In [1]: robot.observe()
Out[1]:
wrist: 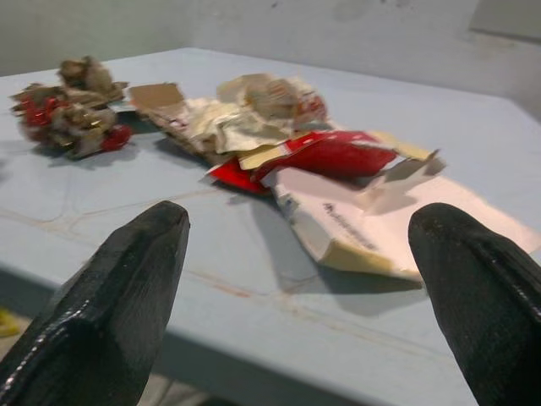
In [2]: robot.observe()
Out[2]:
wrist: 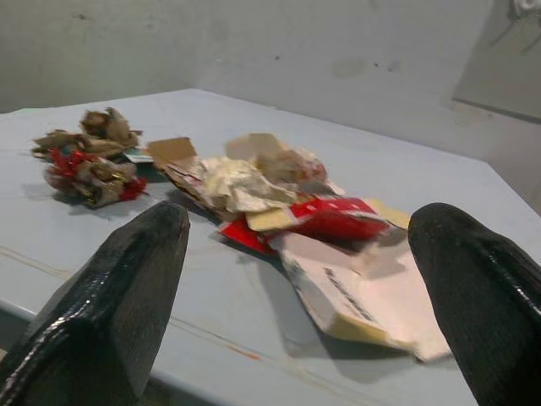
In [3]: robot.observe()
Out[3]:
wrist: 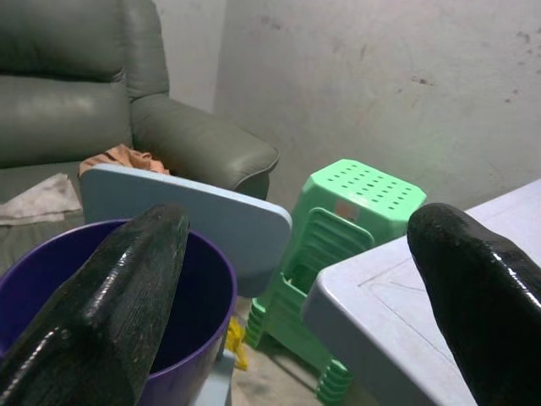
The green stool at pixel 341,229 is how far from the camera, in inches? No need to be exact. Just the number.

32

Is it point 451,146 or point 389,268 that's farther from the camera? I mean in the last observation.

point 451,146

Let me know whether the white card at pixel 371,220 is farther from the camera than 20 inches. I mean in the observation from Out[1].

No.

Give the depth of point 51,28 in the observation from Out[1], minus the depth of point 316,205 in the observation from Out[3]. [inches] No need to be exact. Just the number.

5

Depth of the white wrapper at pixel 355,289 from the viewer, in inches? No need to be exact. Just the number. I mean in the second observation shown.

10

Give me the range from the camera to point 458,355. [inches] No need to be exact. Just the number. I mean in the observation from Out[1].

3

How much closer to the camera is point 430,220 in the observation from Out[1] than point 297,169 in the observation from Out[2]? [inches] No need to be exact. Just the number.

9

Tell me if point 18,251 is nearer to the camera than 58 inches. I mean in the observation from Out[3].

Yes.

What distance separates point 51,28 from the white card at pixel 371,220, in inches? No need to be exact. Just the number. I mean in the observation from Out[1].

44

